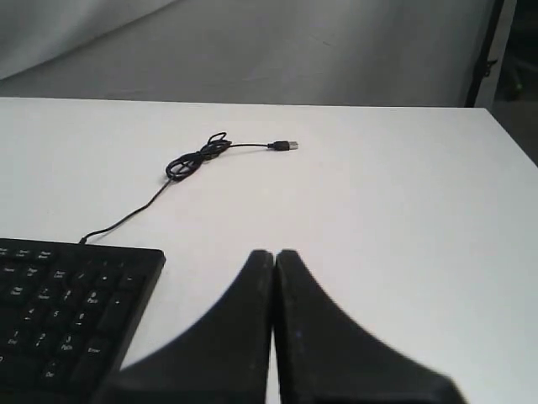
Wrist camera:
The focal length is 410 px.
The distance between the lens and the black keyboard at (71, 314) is 28 cm.
